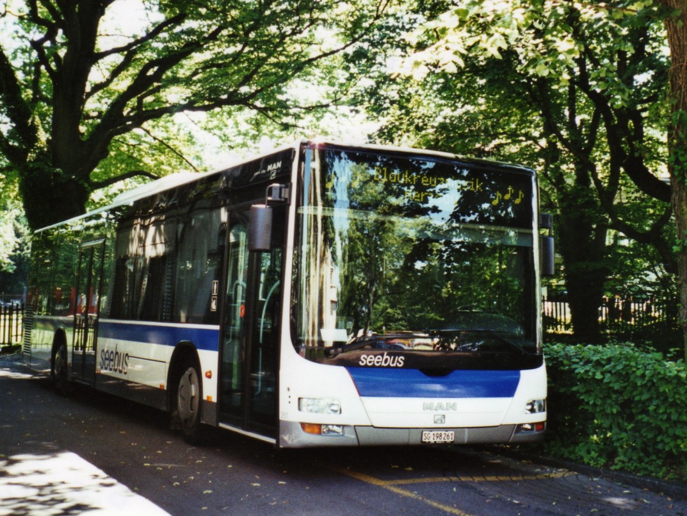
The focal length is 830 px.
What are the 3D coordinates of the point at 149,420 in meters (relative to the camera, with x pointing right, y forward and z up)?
(-2.90, 12.35, -2.42)

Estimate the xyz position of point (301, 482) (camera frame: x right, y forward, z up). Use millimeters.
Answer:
(-395, 7745, -2101)

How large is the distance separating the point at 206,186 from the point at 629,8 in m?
5.22

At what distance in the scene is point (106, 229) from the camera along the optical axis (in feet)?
44.7

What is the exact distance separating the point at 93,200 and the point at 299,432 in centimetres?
2945

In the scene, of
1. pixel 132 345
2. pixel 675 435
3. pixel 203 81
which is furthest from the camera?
pixel 203 81

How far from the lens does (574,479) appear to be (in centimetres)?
836

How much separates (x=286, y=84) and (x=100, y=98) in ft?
30.1

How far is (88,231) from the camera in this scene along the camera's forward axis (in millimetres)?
14668

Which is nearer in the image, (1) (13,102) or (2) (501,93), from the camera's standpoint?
(2) (501,93)

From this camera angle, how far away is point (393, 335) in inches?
306

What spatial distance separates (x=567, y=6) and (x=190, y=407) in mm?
6301

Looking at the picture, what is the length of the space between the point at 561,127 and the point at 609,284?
462 cm

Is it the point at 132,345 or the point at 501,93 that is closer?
the point at 132,345

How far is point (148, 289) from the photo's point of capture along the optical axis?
452 inches

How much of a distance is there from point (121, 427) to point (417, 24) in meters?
10.9

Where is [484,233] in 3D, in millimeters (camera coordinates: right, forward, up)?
(1426, 8413, 253)

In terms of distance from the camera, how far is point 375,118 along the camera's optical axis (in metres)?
18.5

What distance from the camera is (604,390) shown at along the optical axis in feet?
28.3

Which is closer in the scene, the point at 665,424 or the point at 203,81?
the point at 665,424

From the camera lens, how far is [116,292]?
12714mm

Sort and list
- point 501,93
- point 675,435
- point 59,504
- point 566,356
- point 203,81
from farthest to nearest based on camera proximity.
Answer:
point 203,81
point 501,93
point 566,356
point 675,435
point 59,504

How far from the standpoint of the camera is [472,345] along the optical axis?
810 centimetres
